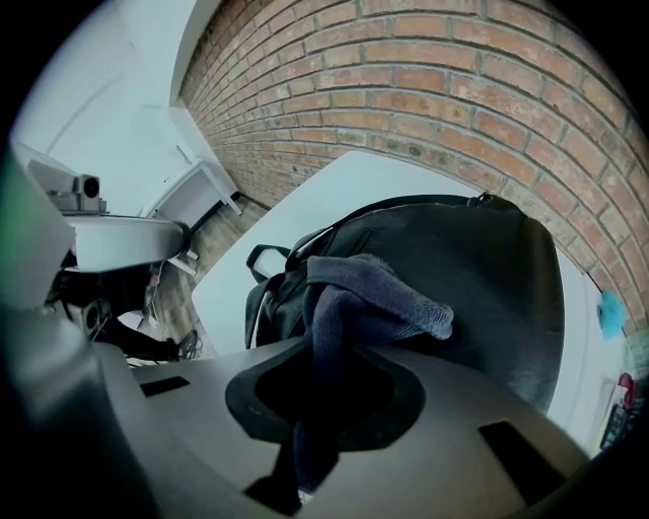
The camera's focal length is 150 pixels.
Operator: Hey, which is nearer the camera, the dark blue cloth at column 370, row 295 or the surface at column 220, row 162?
1) the surface at column 220, row 162
2) the dark blue cloth at column 370, row 295
Robot: 2) the dark blue cloth at column 370, row 295
Operator: What depth does the camera see the surface at column 305, row 187 at?
1) 17cm
2) 36cm
Robot: 2) 36cm
Operator: Is the surface at column 419, row 195 further back in the scene than the surface at column 208, row 146?
1) Yes
2) No
Robot: 2) No
Operator: Q: distance between the surface at column 205, row 289 and the dark blue cloth at column 370, row 295?
1) 17cm
2) 33cm
3) 66cm
4) 132cm
Robot: 2) 33cm
